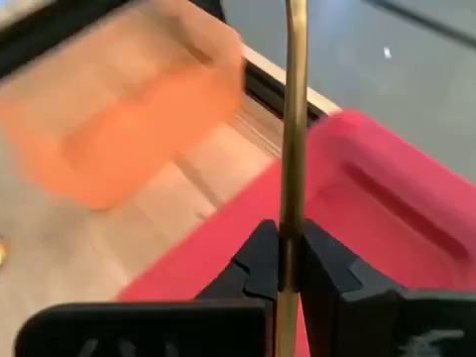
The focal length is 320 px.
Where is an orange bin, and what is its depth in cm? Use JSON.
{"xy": [131, 90], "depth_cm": 33.1}
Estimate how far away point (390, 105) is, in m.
1.321
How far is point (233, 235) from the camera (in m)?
0.184
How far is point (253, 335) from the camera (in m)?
0.035
